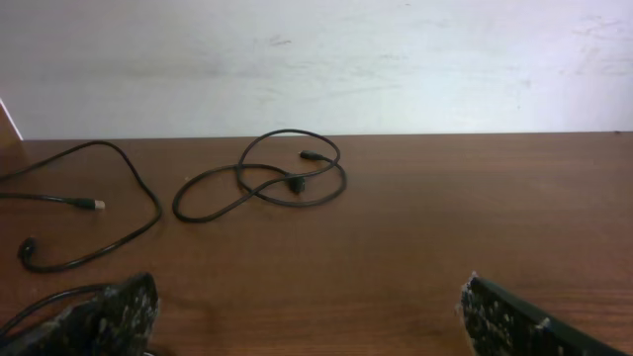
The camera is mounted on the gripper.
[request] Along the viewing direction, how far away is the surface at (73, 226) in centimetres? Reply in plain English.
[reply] 39.1 centimeters from the camera.
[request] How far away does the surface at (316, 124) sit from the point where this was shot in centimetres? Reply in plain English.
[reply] The camera is 61.9 centimeters from the surface at (316, 124).
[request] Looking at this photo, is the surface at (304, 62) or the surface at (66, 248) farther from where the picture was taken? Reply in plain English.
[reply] The surface at (304, 62) is further.
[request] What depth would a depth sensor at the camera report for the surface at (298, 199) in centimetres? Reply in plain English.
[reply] Around 44.3 centimeters.
